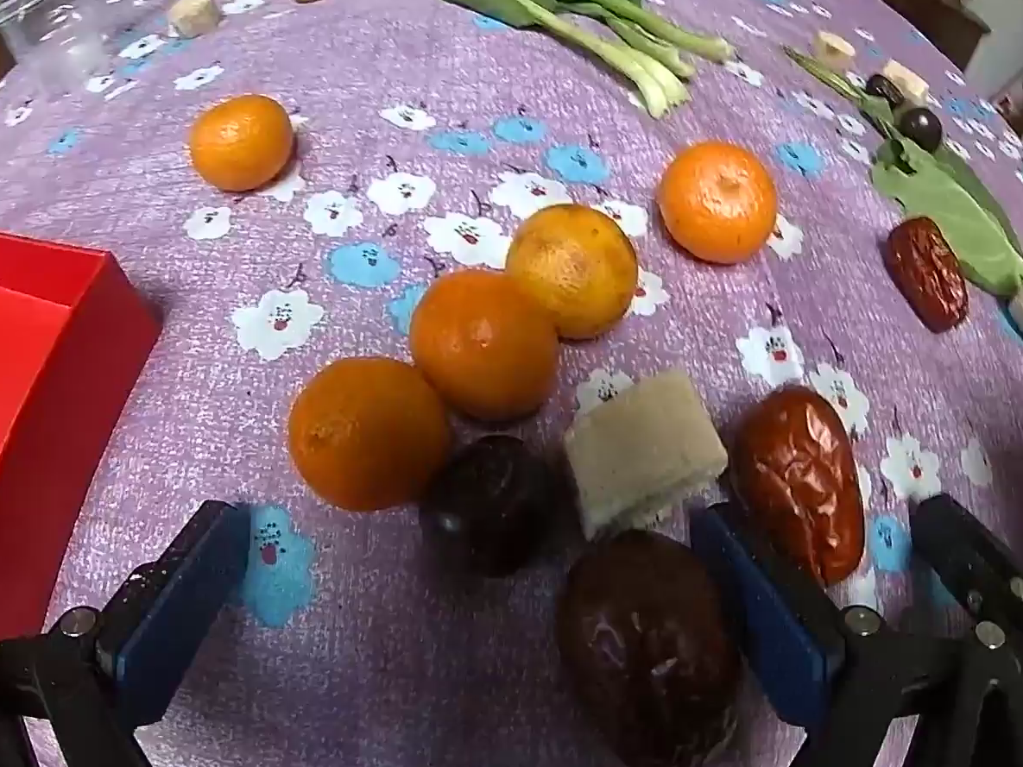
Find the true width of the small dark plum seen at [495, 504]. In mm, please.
Roughly 29 millimeters
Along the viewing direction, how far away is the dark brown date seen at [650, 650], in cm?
Roughly 7.3 centimeters
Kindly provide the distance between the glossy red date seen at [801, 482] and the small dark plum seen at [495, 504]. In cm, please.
Roughly 6.3 centimeters
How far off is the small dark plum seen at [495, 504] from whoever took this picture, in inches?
Roughly 3.7 inches
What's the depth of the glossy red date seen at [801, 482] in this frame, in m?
Roughly 0.090 meters
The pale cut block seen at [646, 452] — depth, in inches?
Roughly 3.6 inches
